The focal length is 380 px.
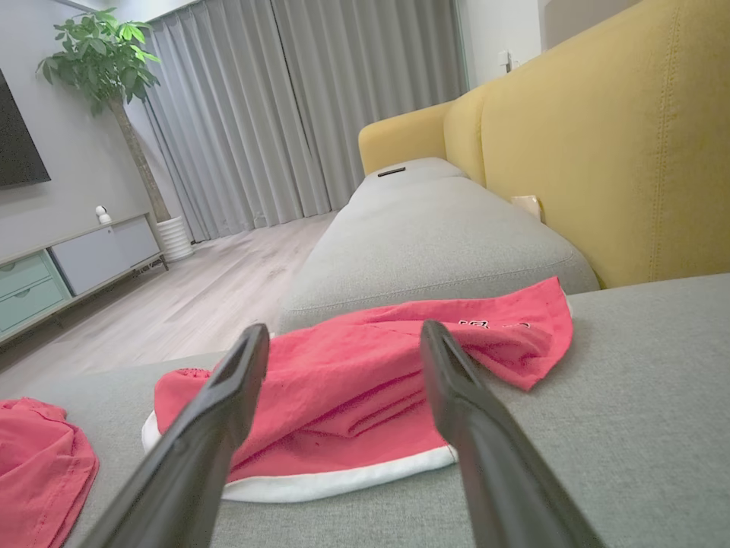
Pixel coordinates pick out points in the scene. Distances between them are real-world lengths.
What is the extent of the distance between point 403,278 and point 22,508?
55.6cm

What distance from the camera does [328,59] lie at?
11.385ft

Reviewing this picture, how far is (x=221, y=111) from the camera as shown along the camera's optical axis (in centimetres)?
366.8

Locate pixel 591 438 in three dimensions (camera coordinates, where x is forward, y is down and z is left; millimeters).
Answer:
(226, 99, -138)

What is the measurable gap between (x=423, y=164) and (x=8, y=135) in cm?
253.9

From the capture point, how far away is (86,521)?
0.777ft

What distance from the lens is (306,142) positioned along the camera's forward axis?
3717 millimetres

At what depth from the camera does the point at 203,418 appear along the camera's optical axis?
0.072 m

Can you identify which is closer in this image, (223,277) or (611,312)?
(611,312)

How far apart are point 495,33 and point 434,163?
32.30 inches

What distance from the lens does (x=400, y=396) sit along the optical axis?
25.8cm

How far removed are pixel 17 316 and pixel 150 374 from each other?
6.668 feet

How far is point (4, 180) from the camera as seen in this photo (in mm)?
2091

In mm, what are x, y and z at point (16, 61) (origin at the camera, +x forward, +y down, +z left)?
(2389, -1447, 2348)

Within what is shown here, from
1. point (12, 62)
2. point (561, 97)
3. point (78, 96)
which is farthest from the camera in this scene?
point (78, 96)

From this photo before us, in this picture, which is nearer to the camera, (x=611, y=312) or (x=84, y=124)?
(x=611, y=312)

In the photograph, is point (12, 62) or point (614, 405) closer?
point (614, 405)

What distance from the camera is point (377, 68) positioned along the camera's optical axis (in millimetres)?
3472

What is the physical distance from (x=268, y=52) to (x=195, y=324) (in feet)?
9.399

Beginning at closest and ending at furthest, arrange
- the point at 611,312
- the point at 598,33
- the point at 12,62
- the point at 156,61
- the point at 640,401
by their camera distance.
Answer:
the point at 640,401, the point at 611,312, the point at 598,33, the point at 12,62, the point at 156,61

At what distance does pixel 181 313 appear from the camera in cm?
189.3

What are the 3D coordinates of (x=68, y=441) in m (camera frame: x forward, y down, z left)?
(0.302, 0.149, 0.265)

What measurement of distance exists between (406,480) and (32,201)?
3.132 m
